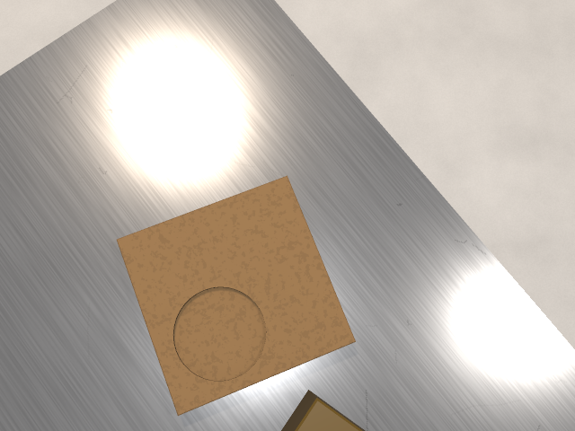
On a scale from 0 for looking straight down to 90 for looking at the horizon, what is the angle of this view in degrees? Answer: 12
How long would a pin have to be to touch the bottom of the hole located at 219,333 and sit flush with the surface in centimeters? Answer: 0.3
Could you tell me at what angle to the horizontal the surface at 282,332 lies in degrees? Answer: 0
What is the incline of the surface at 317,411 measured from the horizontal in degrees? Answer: 1
